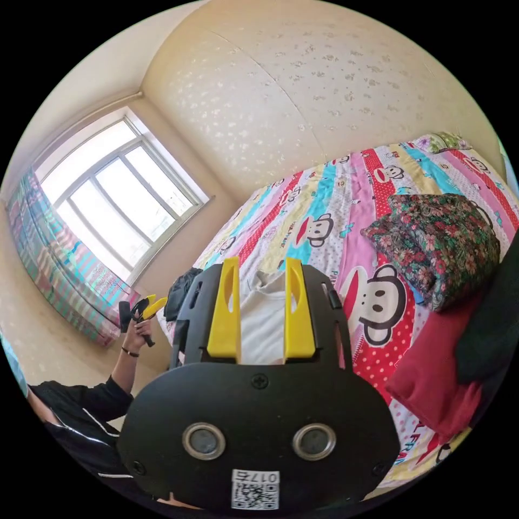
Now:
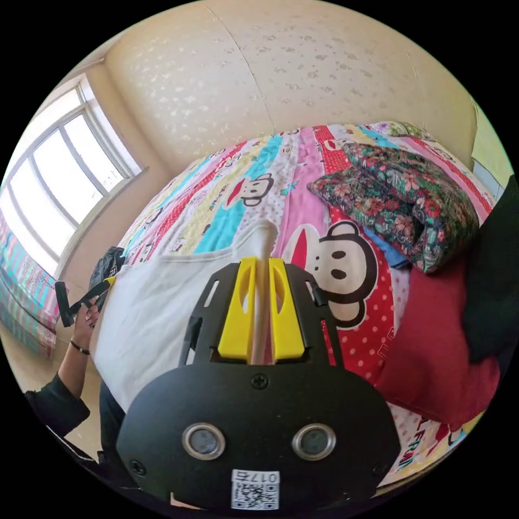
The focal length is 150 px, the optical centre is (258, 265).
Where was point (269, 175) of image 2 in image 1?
[329, 215]
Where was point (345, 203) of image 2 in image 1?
[387, 253]
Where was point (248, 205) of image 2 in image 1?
[314, 245]
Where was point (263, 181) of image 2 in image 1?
[324, 221]
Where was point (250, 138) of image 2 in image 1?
[305, 167]
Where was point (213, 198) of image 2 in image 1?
[283, 236]
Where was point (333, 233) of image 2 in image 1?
[378, 275]
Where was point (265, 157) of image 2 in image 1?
[323, 192]
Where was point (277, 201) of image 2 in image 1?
[336, 243]
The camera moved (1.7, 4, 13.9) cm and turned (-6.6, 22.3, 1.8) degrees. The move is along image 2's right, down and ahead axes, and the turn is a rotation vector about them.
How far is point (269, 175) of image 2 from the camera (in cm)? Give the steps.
Match in image 1: (329, 215)
Lens distortion: too large to triangulate
Depth: about 51.6 cm
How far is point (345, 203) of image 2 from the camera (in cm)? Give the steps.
Match in image 1: (387, 253)
Lens distortion: too large to triangulate
Depth: about 24.5 cm
